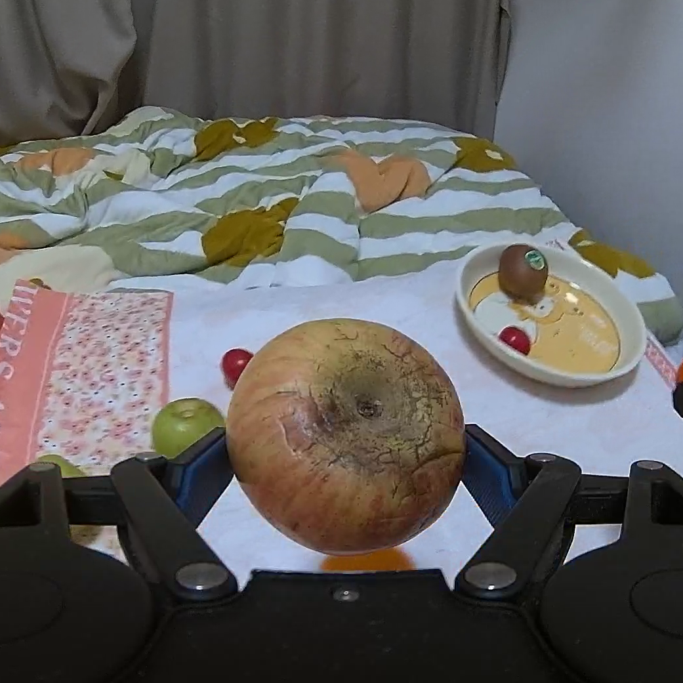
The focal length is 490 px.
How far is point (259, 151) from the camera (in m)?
1.12
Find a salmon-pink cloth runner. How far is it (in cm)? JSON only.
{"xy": [65, 374], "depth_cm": 36.6}
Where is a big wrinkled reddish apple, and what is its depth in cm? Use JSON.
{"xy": [346, 424], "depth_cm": 11.8}
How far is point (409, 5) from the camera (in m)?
1.26
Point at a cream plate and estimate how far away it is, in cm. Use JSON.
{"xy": [608, 342], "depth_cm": 44.0}
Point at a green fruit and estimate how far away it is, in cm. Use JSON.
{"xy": [182, 422], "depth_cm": 29.4}
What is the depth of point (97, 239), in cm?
80.0
